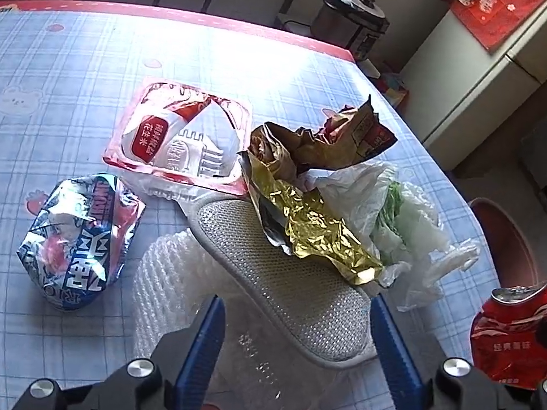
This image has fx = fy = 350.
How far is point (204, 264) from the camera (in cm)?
23.6
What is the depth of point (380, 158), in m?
0.502
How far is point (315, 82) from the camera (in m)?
0.543
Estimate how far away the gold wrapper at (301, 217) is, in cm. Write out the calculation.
Actual span ≈ 13.2 cm
Edges: (248, 158), (360, 284)
Span in pixels = √((360 − 248)² + (284 − 158)²) = 169 px
Depth = focal length × actual span / span in pixels = 350 × 13.2 / 169 = 27.3 cm
